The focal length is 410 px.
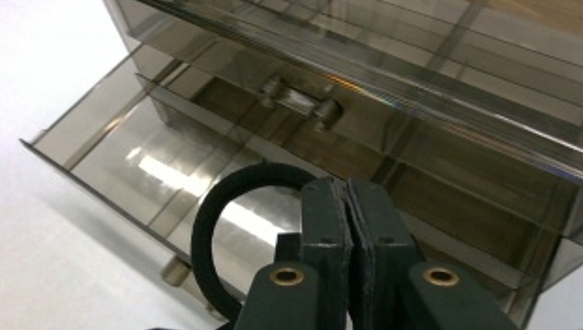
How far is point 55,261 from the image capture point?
0.739 ft

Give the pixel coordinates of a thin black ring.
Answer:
(207, 240)

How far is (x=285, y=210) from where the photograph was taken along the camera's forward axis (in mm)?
232

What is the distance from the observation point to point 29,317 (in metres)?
0.208

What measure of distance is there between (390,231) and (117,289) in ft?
0.600

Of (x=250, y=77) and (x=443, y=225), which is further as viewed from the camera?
(x=443, y=225)

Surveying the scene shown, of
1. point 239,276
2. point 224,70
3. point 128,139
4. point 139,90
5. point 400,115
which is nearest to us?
point 400,115

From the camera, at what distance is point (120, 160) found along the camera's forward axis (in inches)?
10.38

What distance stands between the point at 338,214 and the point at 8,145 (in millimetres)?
278

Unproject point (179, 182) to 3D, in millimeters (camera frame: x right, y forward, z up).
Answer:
(-68, 250, -11)

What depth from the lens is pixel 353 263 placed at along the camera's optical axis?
0.082m

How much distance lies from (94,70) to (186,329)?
216 millimetres

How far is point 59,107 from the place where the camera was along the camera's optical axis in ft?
0.970

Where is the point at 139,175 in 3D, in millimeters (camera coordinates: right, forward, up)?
(-94, 255, -7)

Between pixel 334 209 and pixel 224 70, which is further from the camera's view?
pixel 224 70

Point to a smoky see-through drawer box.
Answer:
[432,44]

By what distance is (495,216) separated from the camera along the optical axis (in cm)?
21.6

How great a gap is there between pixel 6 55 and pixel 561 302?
1.369ft

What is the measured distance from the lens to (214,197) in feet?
0.332
